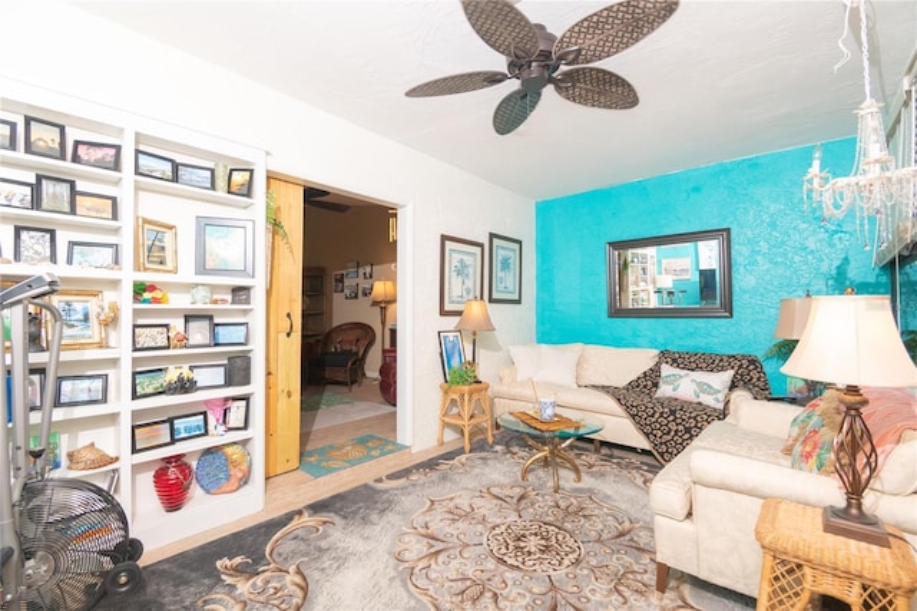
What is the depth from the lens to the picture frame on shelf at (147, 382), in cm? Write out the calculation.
Edges: (131, 383), (165, 383)
Real size across the view ~ 18.6 cm
Size in pixels = 165 - 131 = 34 px
Focal length ~ 390 px
Depth = focal length * real size / size in pixels = 390 * 18.6 / 34 = 213.4 cm
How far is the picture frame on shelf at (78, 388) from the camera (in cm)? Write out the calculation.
Edges: (56, 392), (107, 388)
Real size across the view ~ 25.6 cm
Size in pixels = sqrt((107 - 56)**2 + (392 - 388)**2) = 51 px
Depth = focal length * real size / size in pixels = 390 * 25.6 / 51 = 195.8 cm
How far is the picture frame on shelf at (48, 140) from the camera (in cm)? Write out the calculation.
Edges: (26, 116), (65, 159)
Real size across the view ~ 27.5 cm
Size in pixels = sqrt((65 - 26)**2 + (159 - 116)**2) = 58 px
Depth = focal length * real size / size in pixels = 390 * 27.5 / 58 = 184.9 cm
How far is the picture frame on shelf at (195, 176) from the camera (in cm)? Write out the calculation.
Edges: (176, 172), (215, 179)
Real size across the view ~ 23.4 cm
Size in pixels = sqrt((215 - 176)**2 + (179 - 172)**2) = 40 px
Depth = focal length * real size / size in pixels = 390 * 23.4 / 40 = 228.2 cm
